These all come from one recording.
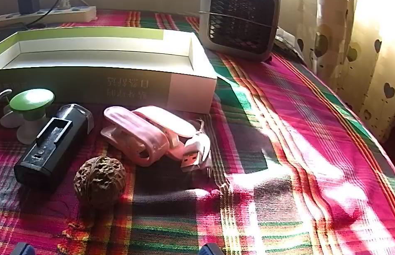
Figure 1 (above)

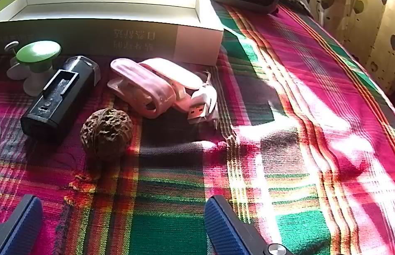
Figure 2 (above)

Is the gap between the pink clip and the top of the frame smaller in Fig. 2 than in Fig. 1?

Yes

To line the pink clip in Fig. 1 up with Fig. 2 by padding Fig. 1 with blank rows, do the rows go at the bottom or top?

Bottom

